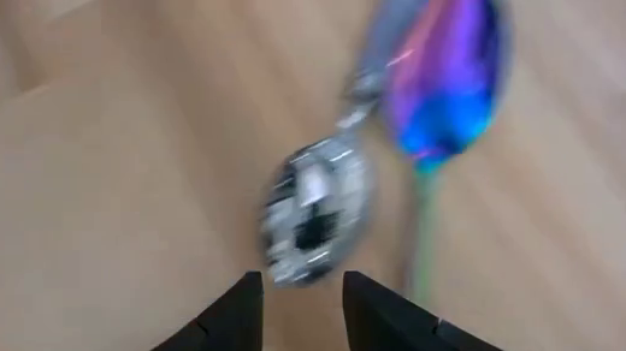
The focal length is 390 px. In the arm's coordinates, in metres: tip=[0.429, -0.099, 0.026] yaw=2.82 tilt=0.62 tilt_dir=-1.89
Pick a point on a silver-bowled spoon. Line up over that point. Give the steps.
Silver-bowled spoon: pixel (313, 225)
Where the gripper would land: (302, 293)
Gap right in the image ~ 0.005 m
Gap up in the image ~ 0.024 m
Image right, in the arm's axes = (cos(yaw), sin(yaw)) = (cos(2.82), sin(2.82)) = (-0.949, 0.316)
Image up, in the arm's axes = (-sin(yaw), cos(yaw)) = (-0.316, -0.949)
Move = gap right * image right + gap up * image up = 0.005 * (-0.949, 0.316) + 0.024 * (-0.316, -0.949) = (-0.012, -0.021) m
New position = tip + move = (0.429, -0.099) + (-0.012, -0.021) = (0.417, -0.120) m
Length of the move = sqrt((-0.012)**2 + (-0.021)**2) = 0.024 m
Lined up before moving (within 0.02 m)? 0.024 >= 0.02, so no
